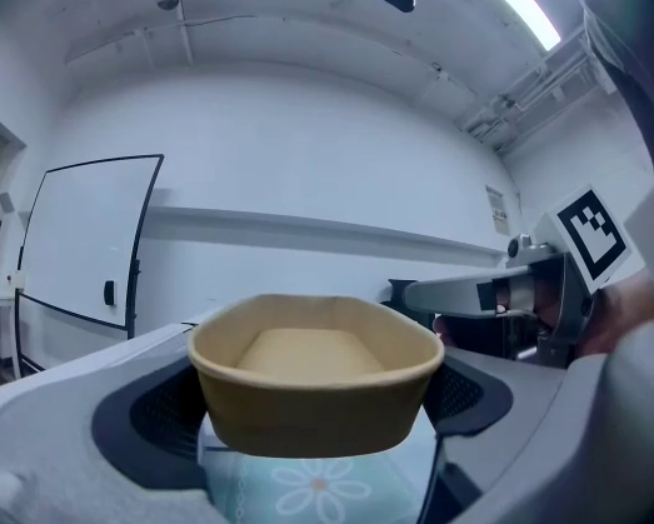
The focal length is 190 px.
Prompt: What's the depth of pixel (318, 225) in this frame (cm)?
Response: Approximately 117.3 centimetres.

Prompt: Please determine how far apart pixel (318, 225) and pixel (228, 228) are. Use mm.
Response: 561 millimetres

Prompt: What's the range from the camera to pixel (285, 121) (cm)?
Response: 113.8 centimetres or so.

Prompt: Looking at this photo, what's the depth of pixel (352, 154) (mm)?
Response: Pixel (352, 154) sits about 1231 millimetres away.

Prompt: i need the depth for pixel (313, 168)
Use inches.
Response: Somewhere near 44.3 inches.

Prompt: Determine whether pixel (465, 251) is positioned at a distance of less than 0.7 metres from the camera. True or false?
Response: false

